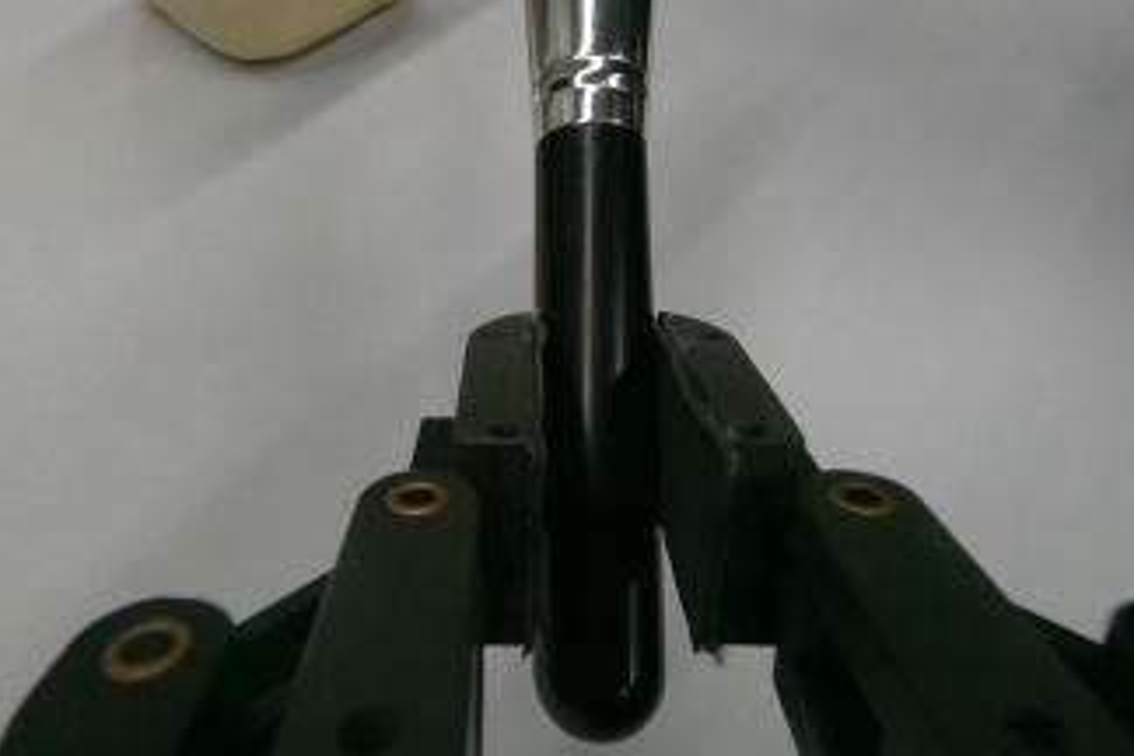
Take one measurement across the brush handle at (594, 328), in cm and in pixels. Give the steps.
Real size ≈ 1.3 cm
Edges: (544, 329), (652, 328)
Apparent size = √((652 − 544)² + (329 − 328)²) = 108 px
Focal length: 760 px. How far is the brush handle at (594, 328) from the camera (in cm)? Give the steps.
Distance = focal length × real size / apparent size = 760 × 1.3 / 108 = 9.1 cm
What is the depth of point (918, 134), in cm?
24.0
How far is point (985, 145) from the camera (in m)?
0.24
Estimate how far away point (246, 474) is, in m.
0.17
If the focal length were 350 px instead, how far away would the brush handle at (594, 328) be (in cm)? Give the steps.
Distance = focal length × real size / apparent size = 350 × 1.3 / 108 = 4.2 cm
